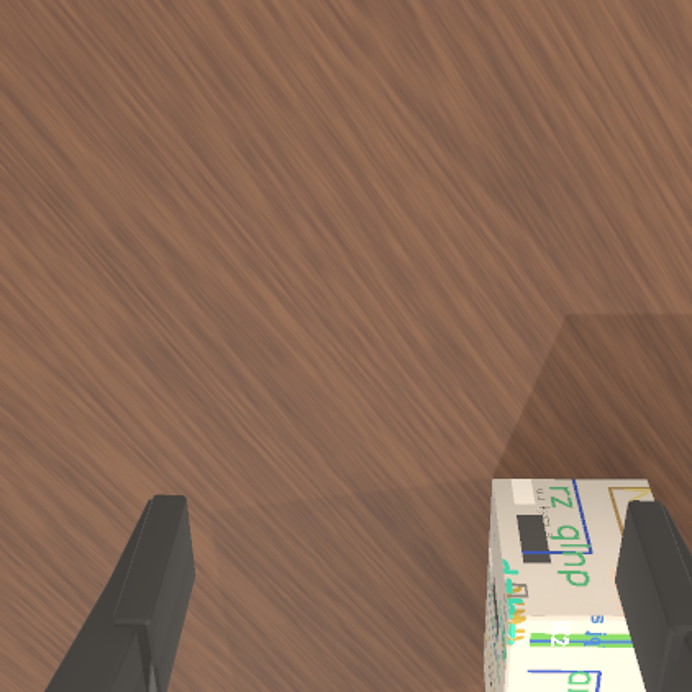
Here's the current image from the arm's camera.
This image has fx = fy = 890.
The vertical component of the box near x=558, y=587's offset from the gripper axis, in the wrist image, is 7.1 centimetres down.
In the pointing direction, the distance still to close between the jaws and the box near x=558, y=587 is 5.4 centimetres.
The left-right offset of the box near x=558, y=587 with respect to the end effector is 4.2 centimetres to the right.
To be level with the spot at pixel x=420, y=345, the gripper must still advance 9.6 centimetres.
